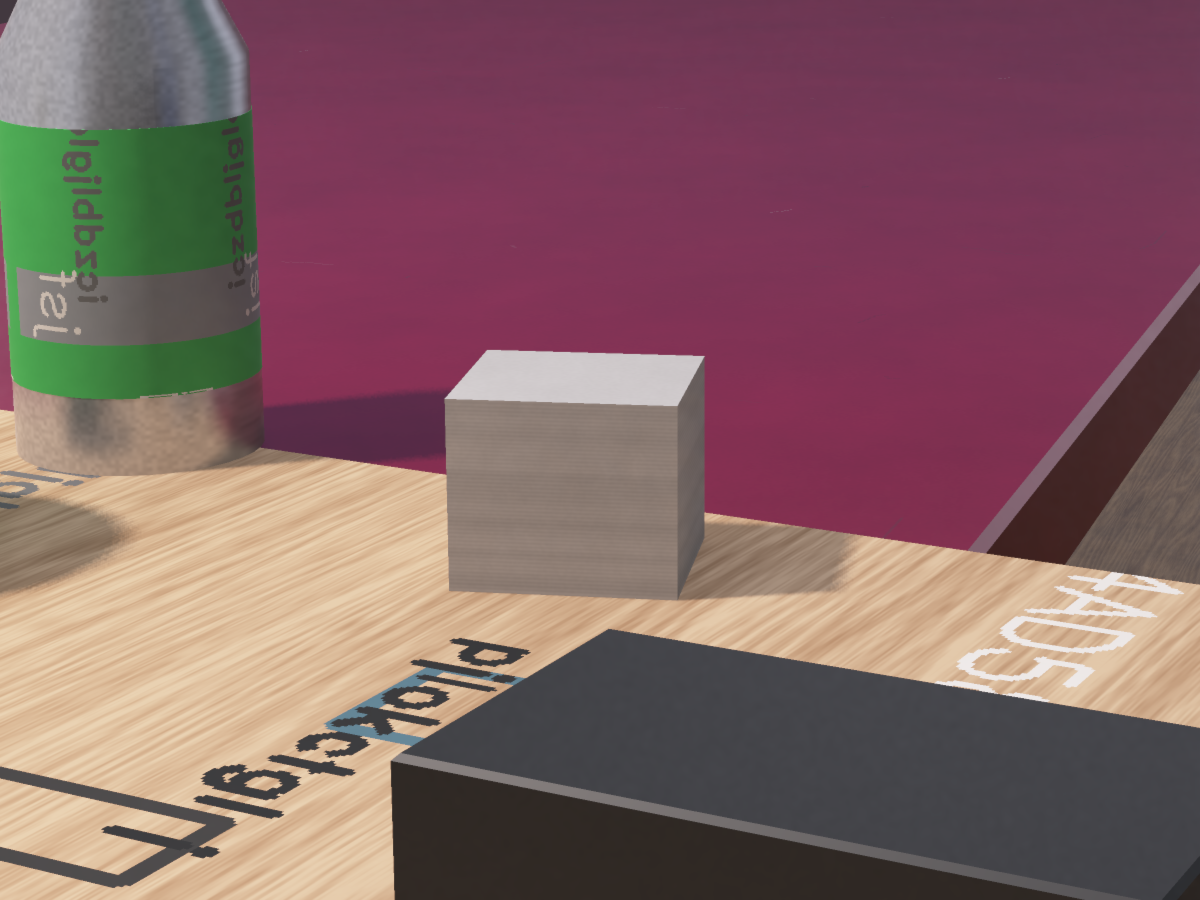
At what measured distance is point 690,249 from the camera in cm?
76.1

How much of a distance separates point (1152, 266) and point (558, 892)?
1.499 ft

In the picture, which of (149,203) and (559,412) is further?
(149,203)

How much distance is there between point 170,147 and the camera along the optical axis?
1.735ft

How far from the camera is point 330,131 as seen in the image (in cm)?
96.5

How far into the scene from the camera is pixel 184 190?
53.2 centimetres

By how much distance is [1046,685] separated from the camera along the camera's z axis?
0.426 m

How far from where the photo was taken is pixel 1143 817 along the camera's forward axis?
29.9 cm

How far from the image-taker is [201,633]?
0.452 m

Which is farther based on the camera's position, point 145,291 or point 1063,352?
point 1063,352

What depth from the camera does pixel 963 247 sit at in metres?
0.761

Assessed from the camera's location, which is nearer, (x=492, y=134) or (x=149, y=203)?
(x=149, y=203)

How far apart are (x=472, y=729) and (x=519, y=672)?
0.107 metres

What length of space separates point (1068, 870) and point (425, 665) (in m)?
0.168

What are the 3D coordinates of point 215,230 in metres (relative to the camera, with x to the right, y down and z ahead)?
(-0.072, -0.041, 0.539)

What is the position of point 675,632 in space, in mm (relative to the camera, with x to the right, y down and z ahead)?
(12, 29, 451)

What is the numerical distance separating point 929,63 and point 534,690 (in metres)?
0.816
